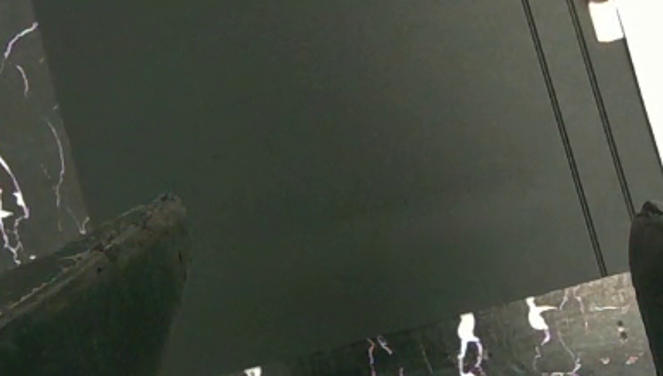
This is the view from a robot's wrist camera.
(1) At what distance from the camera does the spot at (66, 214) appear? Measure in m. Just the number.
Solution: 0.390
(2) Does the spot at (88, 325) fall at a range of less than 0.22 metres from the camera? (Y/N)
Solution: Y.
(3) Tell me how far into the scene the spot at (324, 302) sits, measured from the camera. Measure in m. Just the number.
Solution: 0.364
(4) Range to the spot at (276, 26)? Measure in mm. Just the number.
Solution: 357
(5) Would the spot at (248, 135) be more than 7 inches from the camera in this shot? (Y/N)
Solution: Y.
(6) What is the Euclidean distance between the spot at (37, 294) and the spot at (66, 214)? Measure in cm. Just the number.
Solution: 30.3
